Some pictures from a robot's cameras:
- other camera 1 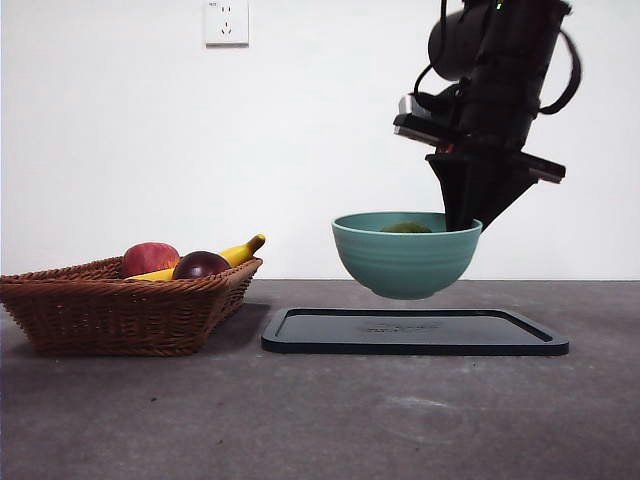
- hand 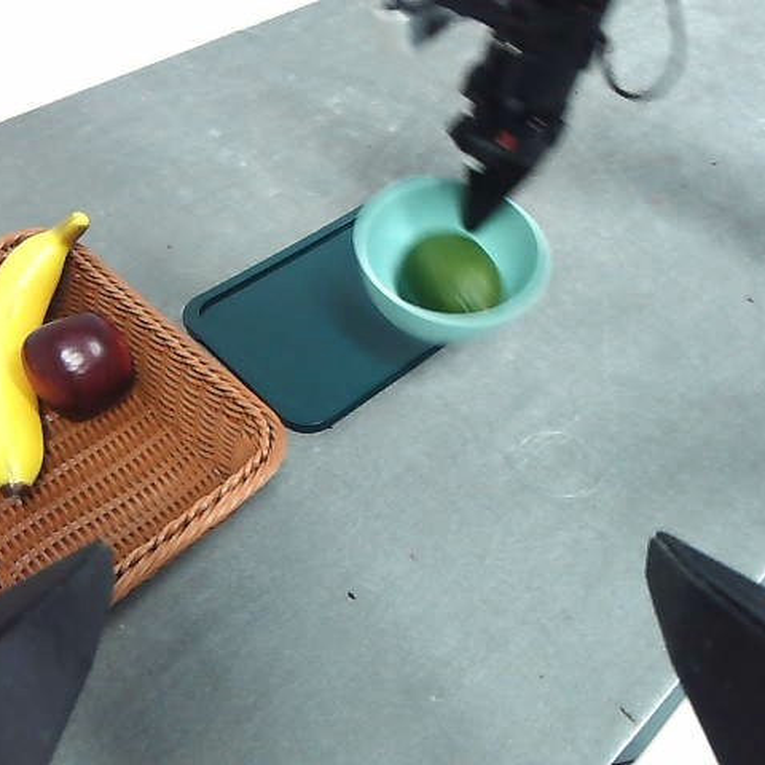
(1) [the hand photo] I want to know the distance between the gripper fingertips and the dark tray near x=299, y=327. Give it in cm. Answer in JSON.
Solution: {"result_cm": 42.4}
